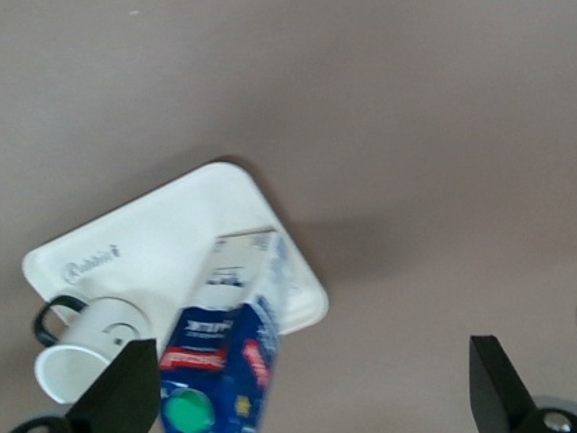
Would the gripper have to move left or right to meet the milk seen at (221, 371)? My answer: left.
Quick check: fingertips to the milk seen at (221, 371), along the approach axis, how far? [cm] Looks like 22.2 centimeters.
